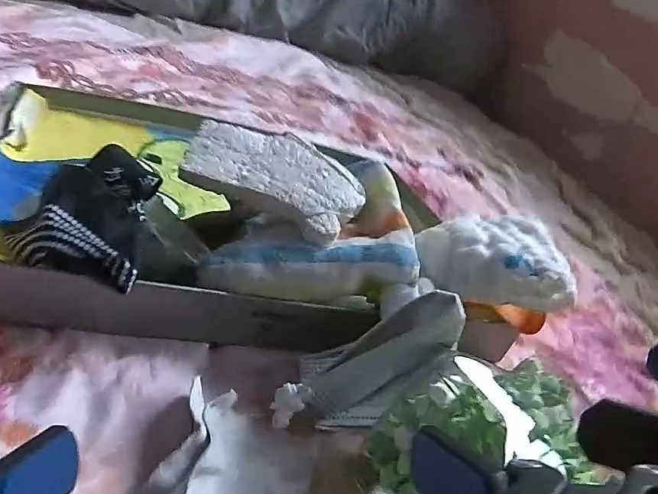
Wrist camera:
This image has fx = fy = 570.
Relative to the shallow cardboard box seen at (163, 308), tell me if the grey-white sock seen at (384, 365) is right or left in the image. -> right
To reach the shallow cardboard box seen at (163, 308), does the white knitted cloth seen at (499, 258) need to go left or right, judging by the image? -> left
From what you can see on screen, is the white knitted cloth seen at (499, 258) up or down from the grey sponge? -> down
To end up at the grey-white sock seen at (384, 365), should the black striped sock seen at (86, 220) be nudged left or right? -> right
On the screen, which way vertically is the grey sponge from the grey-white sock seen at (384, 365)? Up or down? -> up
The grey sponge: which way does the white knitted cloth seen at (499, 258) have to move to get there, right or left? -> left
